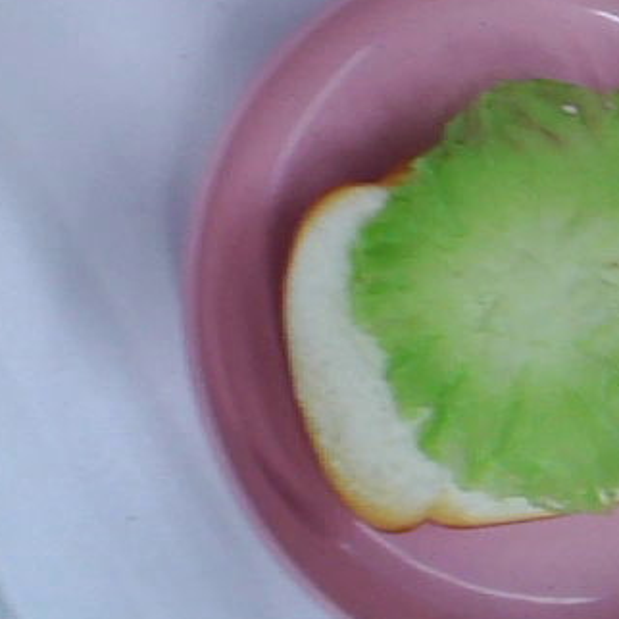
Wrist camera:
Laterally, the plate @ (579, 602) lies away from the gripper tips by 7.9 cm to the right.
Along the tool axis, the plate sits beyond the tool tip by 11.9 cm.
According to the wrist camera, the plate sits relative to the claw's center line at 14.3 cm down.
